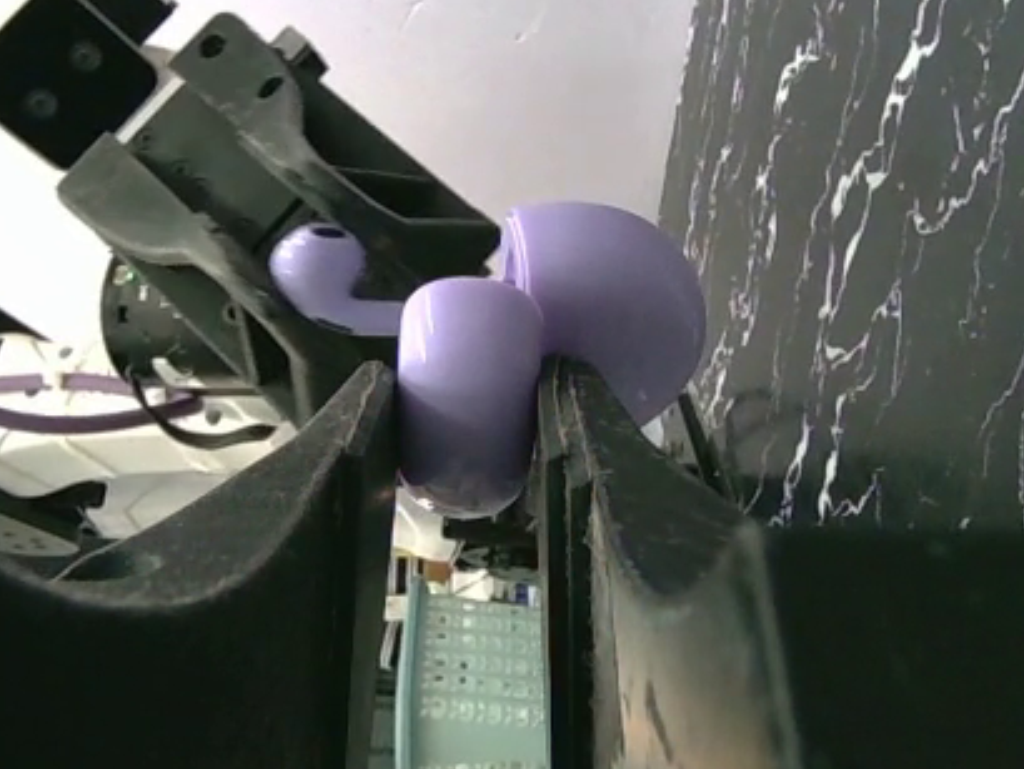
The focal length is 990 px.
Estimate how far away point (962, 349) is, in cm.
30.1
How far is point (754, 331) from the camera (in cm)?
51.1
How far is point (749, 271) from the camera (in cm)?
53.0
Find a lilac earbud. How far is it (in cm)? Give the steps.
Location: (316, 266)
Edges: (296, 232), (367, 335)
Span in the image = sqrt((367 - 296)**2 + (335 - 232)**2) = 125 px
Physical span ~ 2.2 cm
Depth = focal length * physical span / span in the image = 990 * 2.2 / 125 = 17.4 cm
